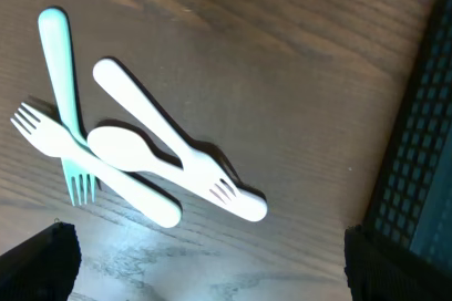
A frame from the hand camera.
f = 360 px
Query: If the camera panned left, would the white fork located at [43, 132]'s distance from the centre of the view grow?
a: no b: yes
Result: a
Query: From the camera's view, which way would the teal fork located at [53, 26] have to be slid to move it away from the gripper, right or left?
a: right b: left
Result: b
